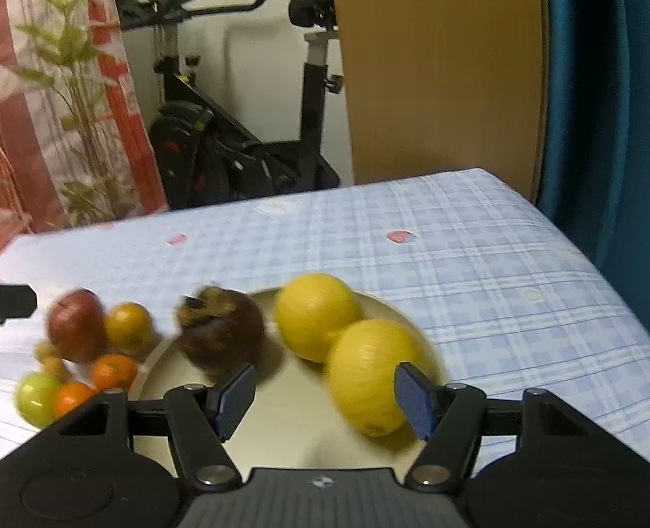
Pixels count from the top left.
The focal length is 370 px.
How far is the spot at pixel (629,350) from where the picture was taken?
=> It's roughly 207 millimeters from the lens.
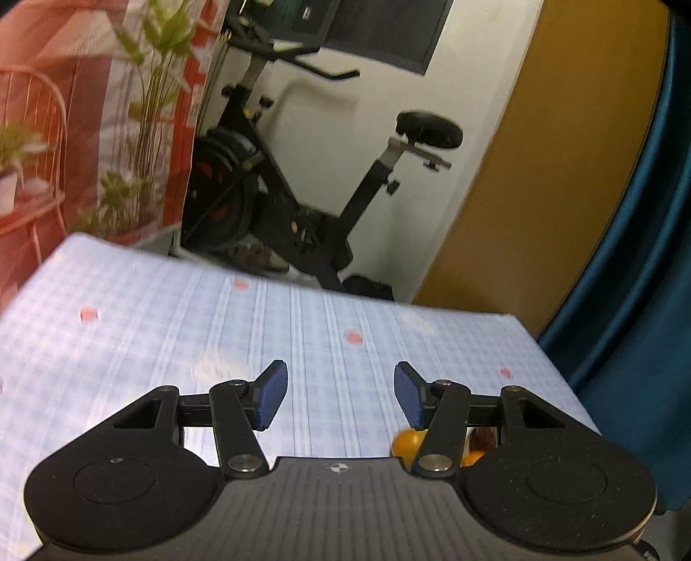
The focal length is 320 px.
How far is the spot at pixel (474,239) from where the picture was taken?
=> It's roughly 631 millimeters from the lens.
